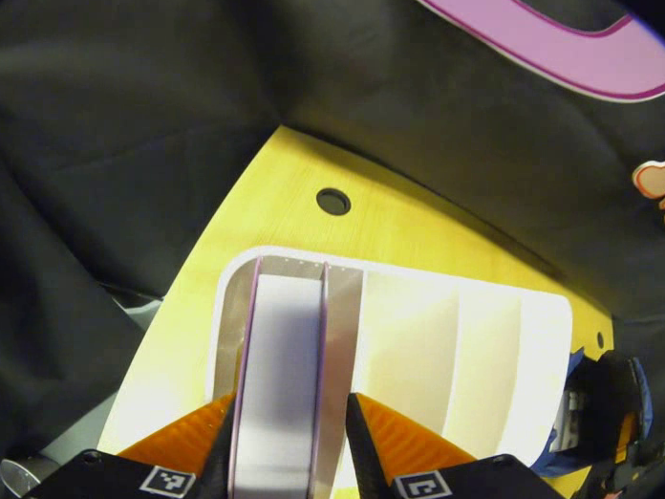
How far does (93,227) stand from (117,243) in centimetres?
8.2

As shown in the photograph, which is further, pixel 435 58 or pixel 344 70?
pixel 344 70

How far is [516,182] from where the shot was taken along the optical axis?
37.4cm

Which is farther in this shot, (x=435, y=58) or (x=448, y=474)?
(x=435, y=58)

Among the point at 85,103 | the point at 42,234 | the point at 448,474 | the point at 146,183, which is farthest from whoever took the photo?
the point at 146,183

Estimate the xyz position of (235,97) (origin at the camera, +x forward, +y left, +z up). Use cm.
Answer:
(38.4, 13.5, 25.7)

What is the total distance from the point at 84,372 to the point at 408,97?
2.799 ft

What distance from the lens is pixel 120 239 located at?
1.637ft

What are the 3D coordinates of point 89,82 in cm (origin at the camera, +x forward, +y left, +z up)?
(21.8, 27.1, 23.3)

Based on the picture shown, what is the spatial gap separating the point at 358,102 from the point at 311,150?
0.182 metres

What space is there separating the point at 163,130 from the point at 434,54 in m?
0.372

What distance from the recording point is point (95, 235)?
441 mm

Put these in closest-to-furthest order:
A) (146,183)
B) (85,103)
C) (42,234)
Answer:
(85,103) < (42,234) < (146,183)

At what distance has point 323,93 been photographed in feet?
1.153

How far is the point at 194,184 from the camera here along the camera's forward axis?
51.7 cm

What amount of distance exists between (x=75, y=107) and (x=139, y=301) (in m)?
0.683

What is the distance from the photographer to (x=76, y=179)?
327 millimetres

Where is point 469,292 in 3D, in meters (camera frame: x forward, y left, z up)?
(0.240, -0.117, -0.040)

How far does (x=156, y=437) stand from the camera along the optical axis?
76 millimetres

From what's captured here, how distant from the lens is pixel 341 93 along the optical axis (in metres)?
0.341

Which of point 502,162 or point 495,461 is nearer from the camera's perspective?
point 495,461

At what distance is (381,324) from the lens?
30.5 cm

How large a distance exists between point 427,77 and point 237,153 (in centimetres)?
36.8
